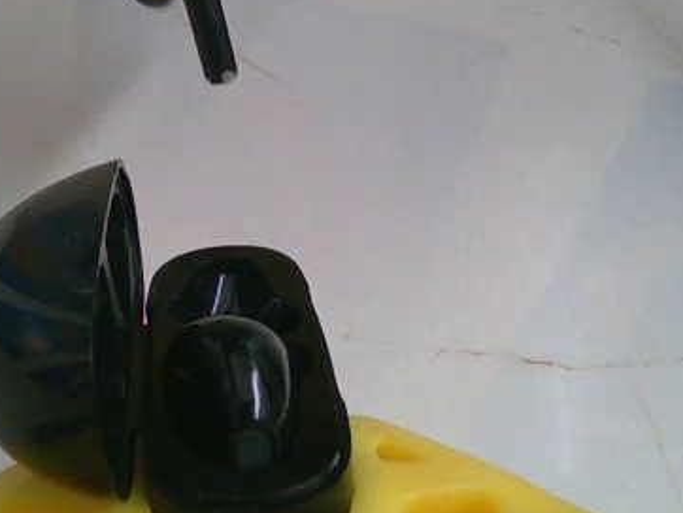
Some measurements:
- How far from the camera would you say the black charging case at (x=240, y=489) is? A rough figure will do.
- About 7 cm from the camera.
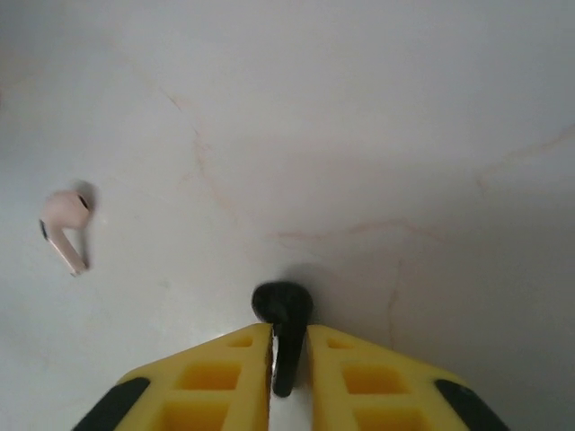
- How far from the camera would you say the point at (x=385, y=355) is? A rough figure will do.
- About 7 cm from the camera.
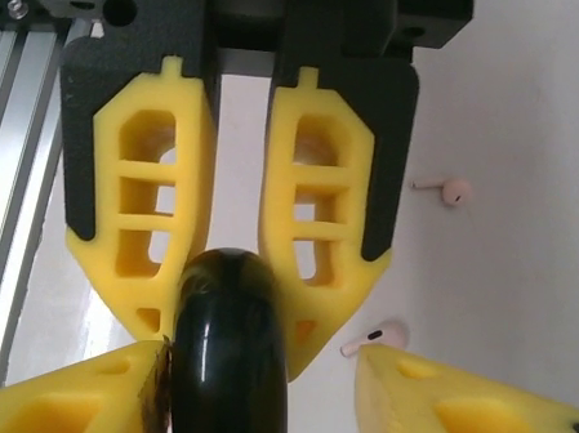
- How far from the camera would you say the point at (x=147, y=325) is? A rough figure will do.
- About 10 cm from the camera.
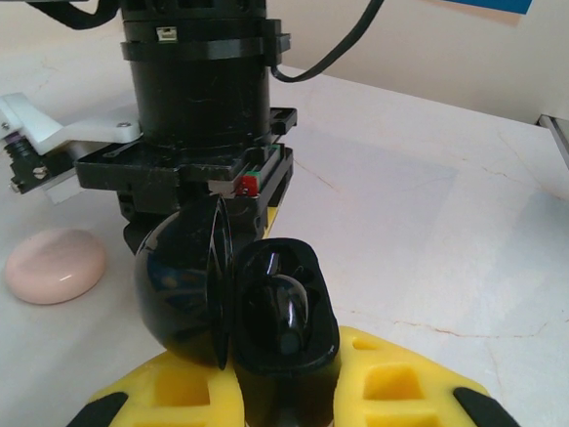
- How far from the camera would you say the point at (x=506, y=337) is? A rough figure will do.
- About 22 cm from the camera.
